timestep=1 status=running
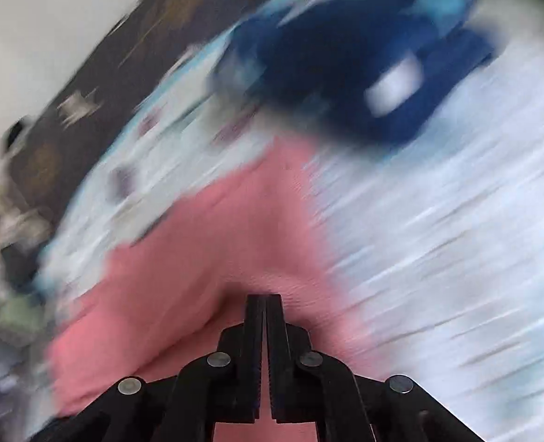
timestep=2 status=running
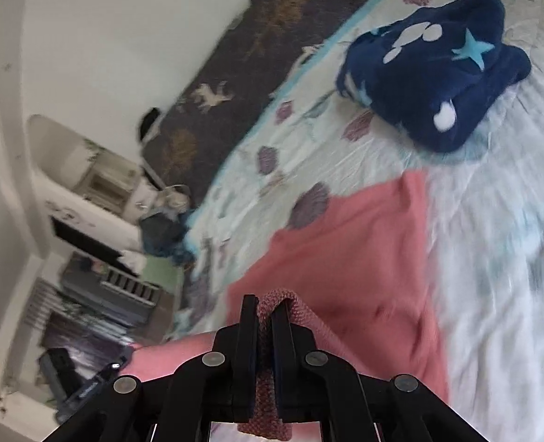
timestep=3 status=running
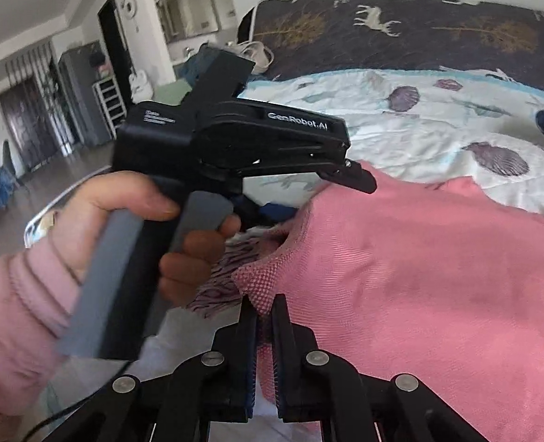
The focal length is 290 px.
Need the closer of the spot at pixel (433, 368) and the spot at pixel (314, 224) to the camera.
the spot at pixel (433, 368)
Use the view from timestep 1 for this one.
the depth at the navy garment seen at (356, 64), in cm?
14 centimeters
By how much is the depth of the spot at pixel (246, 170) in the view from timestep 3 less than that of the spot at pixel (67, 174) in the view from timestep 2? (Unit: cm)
297 centimeters
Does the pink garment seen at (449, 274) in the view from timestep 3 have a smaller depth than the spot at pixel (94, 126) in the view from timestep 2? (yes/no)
yes
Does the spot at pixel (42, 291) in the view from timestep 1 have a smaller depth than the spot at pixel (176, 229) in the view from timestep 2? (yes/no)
yes
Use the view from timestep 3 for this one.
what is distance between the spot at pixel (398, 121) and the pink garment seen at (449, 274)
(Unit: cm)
40 centimeters
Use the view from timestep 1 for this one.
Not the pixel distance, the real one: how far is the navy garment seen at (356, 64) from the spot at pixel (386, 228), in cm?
9 centimeters
